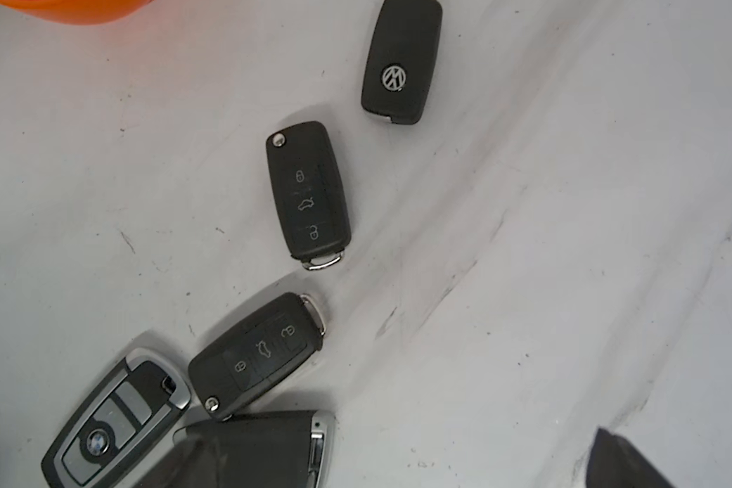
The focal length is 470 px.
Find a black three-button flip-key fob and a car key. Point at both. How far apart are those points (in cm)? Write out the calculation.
Black three-button flip-key fob: pixel (400, 65), depth ≈ 24.4 cm
Car key: pixel (249, 358), depth ≈ 22.6 cm
Gap in the image plane ≈ 15.3 cm
Depth gap = 24.4 - 22.6 = 1.8 cm
Straight-line distance = sqrt(gap in the image plane^2 + depth gap^2) = sqrt(15.3^2 + 1.8^2) = 15.4 cm
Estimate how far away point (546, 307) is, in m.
0.231
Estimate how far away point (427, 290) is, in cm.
23.8
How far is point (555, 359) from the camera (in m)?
0.227
